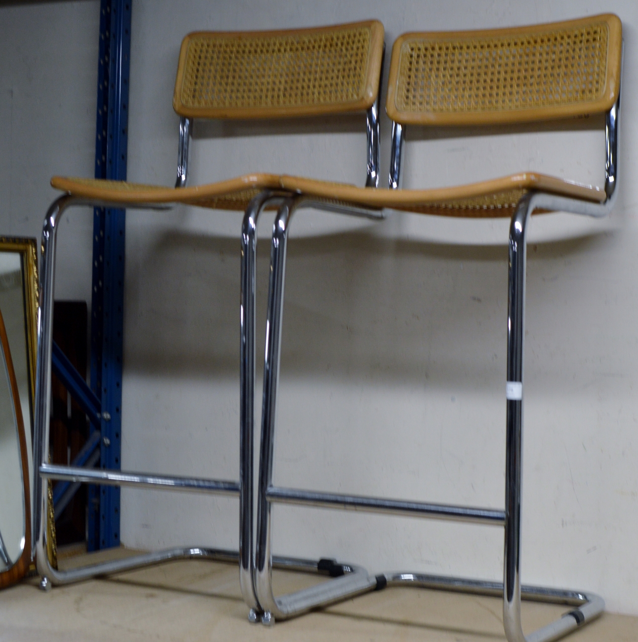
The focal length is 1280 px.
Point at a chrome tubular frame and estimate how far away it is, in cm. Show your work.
Position in the image: (424, 509)
Edges: (389, 582), (617, 101)
Apparent size = sqrt((617 - 389)^2 + (582 - 101)^2) = 532 px
True size: about 89.7 cm
Distance = focal length * true size / apparent size = 1280 * 89.7 / 532 = 215.8 cm
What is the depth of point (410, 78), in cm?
241.5
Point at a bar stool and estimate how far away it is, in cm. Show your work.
Position in the image: (216, 96)
Edges: (99, 573), (288, 33)
Apparent size = sqrt((288 - 99)^2 + (573 - 33)^2) = 572 px
True size: about 110.0 cm
Distance = focal length * true size / apparent size = 1280 * 110.0 / 572 = 246.2 cm
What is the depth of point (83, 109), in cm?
284.4
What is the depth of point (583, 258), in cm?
238.0
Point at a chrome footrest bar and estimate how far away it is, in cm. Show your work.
Position in the image: (385, 505)
Edges: (266, 493), (504, 518)
Apparent size = sqrt((504 - 266)^2 + (518 - 493)^2) = 239 px
True size: about 39.6 cm
Distance = focal length * true size / apparent size = 1280 * 39.6 / 239 = 212.1 cm
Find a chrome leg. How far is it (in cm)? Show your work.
Position in the image: (268, 444)
Edges: (280, 206), (296, 614)
Apparent size = sqrt((296 - 280)^2 + (614 - 206)^2) = 408 px
True size: about 69.7 cm
Distance = focal length * true size / apparent size = 1280 * 69.7 / 408 = 218.7 cm
